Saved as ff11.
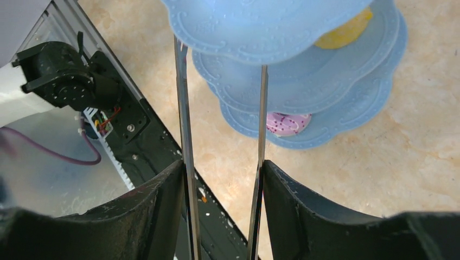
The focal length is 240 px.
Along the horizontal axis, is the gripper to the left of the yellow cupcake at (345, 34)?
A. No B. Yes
B
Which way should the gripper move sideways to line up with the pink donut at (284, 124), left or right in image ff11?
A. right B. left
A
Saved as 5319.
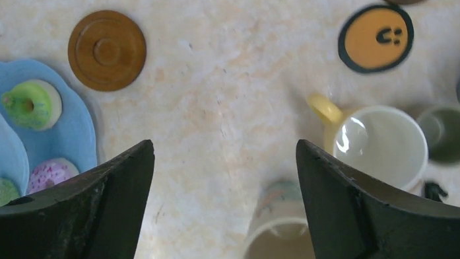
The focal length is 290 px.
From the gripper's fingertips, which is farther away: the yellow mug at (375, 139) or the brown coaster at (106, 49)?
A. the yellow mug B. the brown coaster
B
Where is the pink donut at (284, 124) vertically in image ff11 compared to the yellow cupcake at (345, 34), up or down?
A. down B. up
A
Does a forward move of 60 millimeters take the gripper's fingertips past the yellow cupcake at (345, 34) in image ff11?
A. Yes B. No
B
